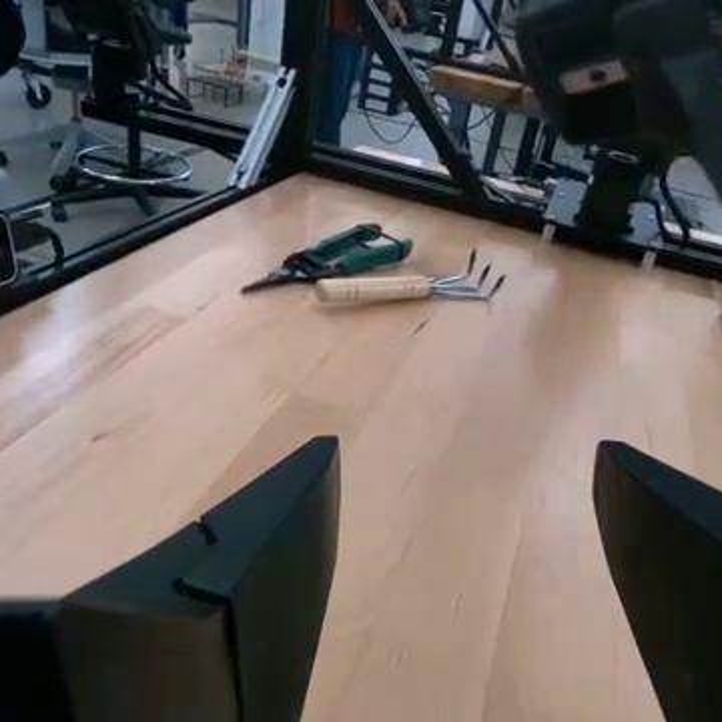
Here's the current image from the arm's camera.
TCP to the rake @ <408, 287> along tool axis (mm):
390
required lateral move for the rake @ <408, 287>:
left
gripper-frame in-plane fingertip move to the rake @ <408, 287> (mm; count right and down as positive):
-15, 69
